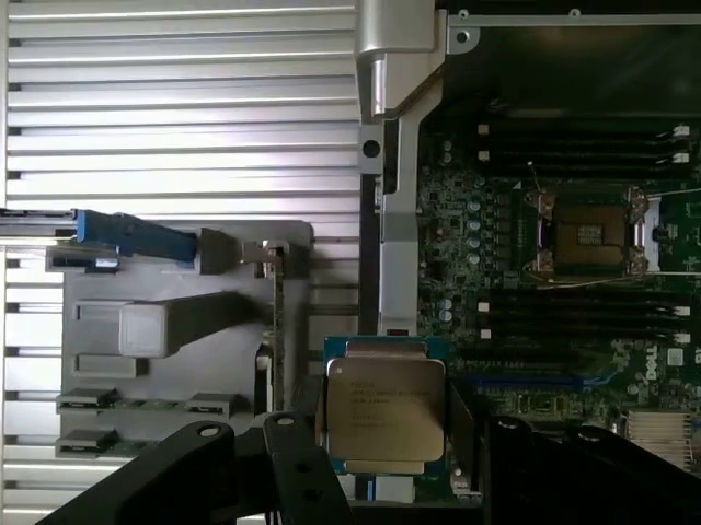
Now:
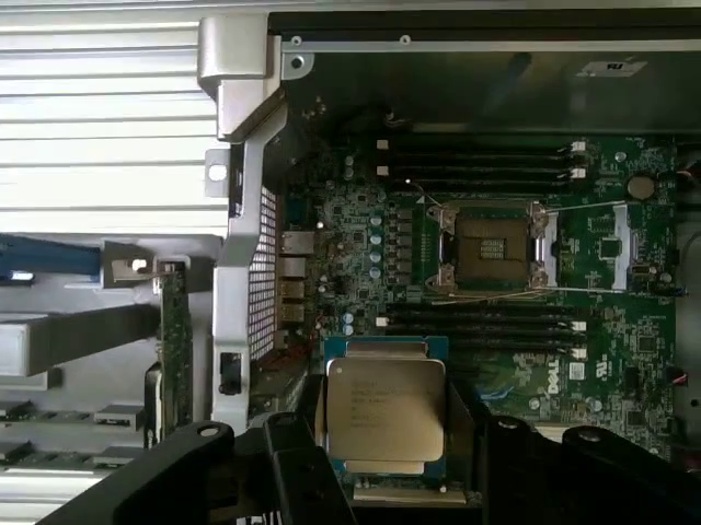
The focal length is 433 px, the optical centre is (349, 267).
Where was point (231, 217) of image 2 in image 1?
[385, 194]
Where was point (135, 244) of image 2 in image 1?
[222, 231]
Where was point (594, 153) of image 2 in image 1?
[692, 138]
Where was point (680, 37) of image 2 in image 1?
out of view
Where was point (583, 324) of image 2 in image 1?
[687, 308]
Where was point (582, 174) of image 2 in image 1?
[686, 159]
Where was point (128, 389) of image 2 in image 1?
[216, 377]
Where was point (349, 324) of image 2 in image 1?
[448, 310]
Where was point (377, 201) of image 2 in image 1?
[473, 187]
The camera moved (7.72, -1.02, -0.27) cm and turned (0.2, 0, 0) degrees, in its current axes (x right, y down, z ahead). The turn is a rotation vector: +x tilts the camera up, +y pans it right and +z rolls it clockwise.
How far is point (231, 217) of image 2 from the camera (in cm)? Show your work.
In image 1: (385, 194)
Lens distortion: small
Corrected for the turn = (385, 194) rotated by (-0.2, 0, 0) degrees = (385, 196)
Disparity in x = 385 - 231 = 154 px
Pixels from centre = 385 - 349 = 36 px
Depth = (focal length · move right - pixels from centre · move ahead) / disparity = (433 · 7.72 - 36 · (-0.27)) / 154 = (3342.76 - (-9.72)) / 154 = 3352.48 / 154 = 21.8 cm
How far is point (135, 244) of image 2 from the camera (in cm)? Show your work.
In image 1: (222, 231)
Lens distortion: small
Corrected for the turn = (222, 231) rotated by (-0.2, 0, 0) degrees = (222, 233)
Disparity in x = 222 - 135 = 87 px
Pixels from centre = 222 - 349 = -127 px
Depth = (focal length · move right - pixels from centre · move ahead) / disparity = (433 · 7.72 - (-127) · (-0.27)) / 87 = (3342.76 - 34.29) / 87 = 3308.47 / 87 = 38.0 cm
